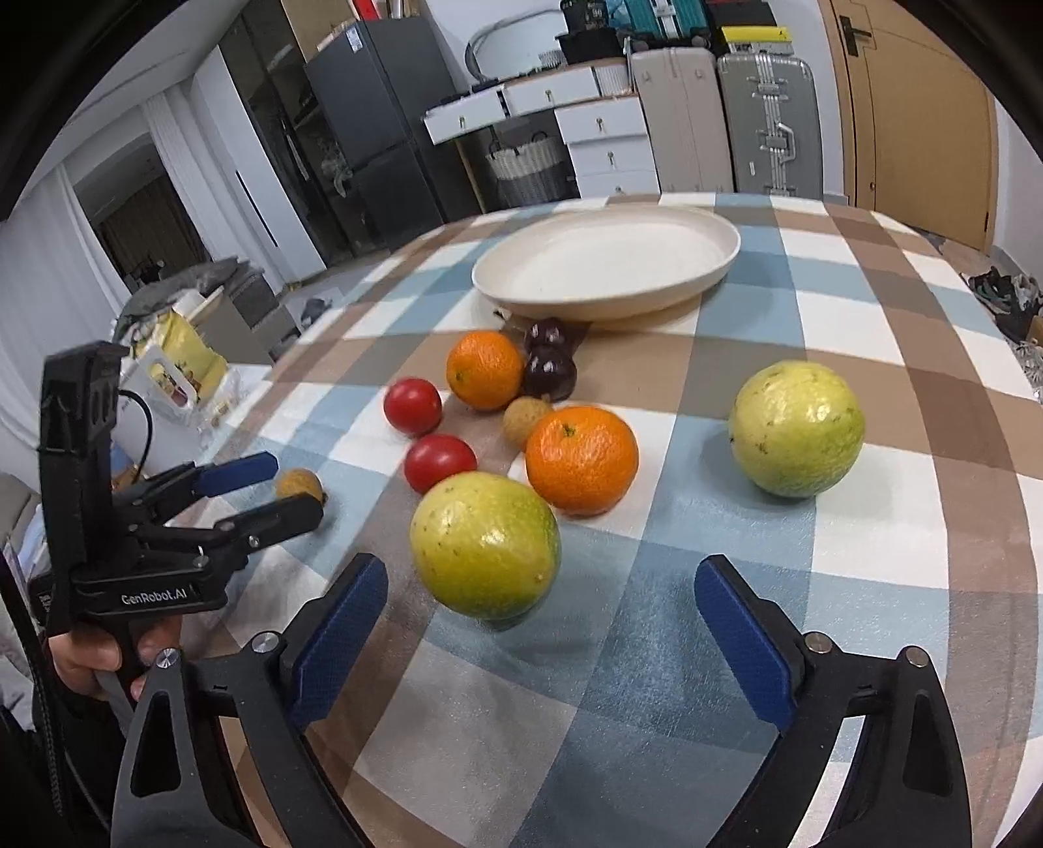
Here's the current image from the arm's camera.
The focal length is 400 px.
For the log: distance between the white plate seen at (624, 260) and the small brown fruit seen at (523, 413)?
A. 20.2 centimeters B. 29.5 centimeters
A
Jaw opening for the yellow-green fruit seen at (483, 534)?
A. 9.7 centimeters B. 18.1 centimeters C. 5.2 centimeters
C
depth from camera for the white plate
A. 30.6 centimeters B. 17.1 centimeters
A
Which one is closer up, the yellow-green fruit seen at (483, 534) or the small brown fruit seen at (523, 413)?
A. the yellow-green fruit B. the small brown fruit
A
